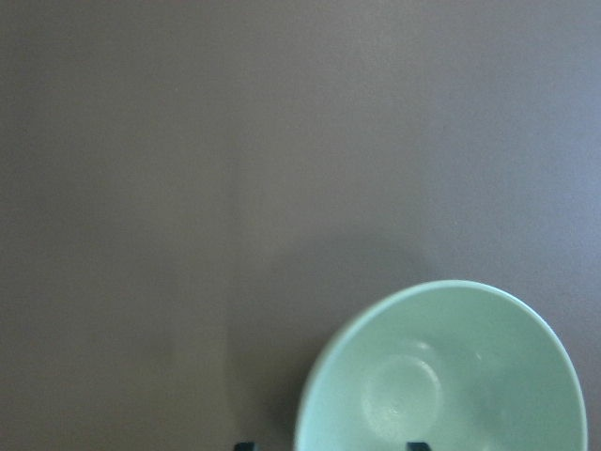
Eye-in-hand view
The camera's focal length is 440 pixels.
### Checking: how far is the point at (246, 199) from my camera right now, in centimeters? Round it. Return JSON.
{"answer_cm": 23}

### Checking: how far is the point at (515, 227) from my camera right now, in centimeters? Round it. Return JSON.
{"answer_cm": 26}

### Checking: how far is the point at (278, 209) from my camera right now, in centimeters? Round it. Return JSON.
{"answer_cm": 24}

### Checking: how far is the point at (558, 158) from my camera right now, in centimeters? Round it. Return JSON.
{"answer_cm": 28}

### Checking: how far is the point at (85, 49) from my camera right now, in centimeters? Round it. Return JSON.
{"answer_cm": 23}

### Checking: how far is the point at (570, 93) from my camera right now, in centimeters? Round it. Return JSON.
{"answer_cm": 28}

